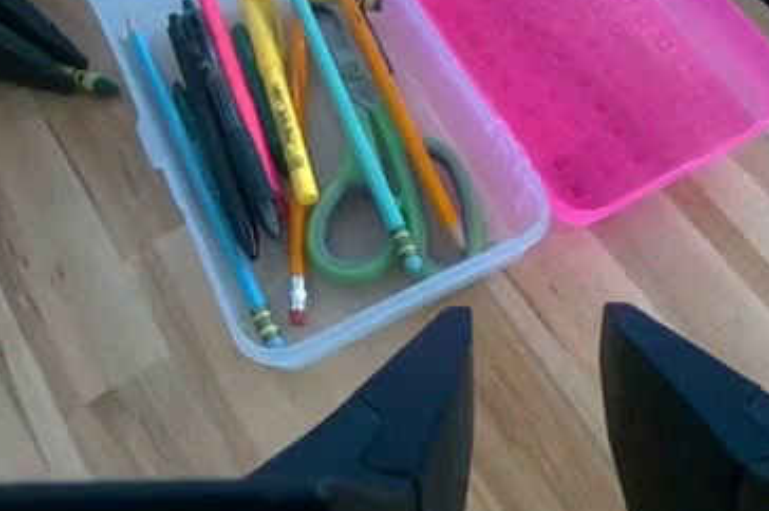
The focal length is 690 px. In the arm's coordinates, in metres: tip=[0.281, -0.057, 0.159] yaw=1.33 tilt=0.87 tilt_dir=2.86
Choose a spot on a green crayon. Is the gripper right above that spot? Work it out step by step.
Green crayon: pixel (79, 79)
Where the gripper would land: (469, 486)
Error right in the picture ~ -0.181 m
Error up in the picture ~ 0.172 m
Picture right, in the arm's axes = (cos(yaw), sin(yaw)) = (cos(1.33), sin(1.33)) = (0.238, 0.971)
Picture up, in the arm's axes = (-sin(yaw), cos(yaw)) = (-0.971, 0.238)
Move = error right * picture right + error up * picture up = -0.181 * (0.238, 0.971) + 0.172 * (-0.971, 0.238) = (-0.210, -0.135) m
New position = tip + move = (0.281, -0.057) + (-0.210, -0.135) = (0.071, -0.192) m
Distance to move = sqrt((-0.210)**2 + (-0.135)**2) = 0.250 m
Lined up (within 0.02 m)? 0.250 >= 0.02, so no
